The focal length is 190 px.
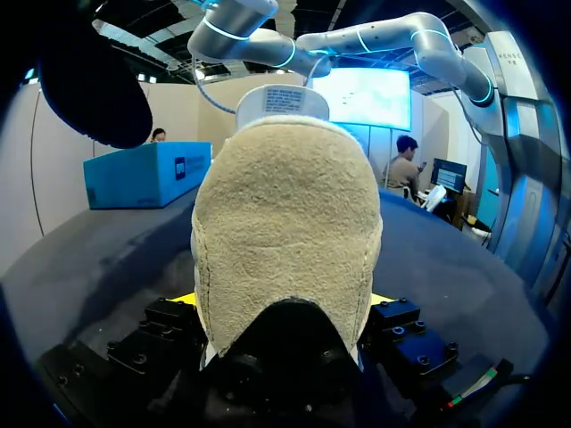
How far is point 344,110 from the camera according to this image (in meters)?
1.623

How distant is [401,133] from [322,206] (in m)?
2.074

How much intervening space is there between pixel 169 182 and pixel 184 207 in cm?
7.9

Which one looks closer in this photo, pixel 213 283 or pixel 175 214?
pixel 213 283

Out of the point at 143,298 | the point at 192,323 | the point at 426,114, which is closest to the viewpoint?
the point at 192,323

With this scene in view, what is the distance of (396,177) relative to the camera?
5.171 ft

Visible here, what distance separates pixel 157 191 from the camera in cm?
32.5

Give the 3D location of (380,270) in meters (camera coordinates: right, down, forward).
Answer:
(0.104, 0.056, 0.179)

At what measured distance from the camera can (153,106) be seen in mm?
1668

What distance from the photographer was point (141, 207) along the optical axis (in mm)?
332

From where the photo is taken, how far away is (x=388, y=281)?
0.532 ft

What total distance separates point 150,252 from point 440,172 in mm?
2824

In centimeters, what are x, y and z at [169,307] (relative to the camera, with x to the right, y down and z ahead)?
(-5.0, 3.9, 6.5)

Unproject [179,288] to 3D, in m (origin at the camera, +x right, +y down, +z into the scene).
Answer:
(-0.094, 0.063, 0.143)

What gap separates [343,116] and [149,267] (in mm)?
1999

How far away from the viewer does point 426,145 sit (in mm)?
1861

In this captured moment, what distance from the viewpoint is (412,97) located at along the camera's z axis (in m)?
1.634

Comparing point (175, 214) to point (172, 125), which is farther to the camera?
point (172, 125)

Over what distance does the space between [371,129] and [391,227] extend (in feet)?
6.573

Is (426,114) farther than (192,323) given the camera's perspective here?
Yes

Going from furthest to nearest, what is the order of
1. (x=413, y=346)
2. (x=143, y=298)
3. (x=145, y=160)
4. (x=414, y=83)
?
1. (x=414, y=83)
2. (x=145, y=160)
3. (x=143, y=298)
4. (x=413, y=346)

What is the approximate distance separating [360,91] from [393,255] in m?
1.916

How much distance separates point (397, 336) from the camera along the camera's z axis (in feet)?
0.167
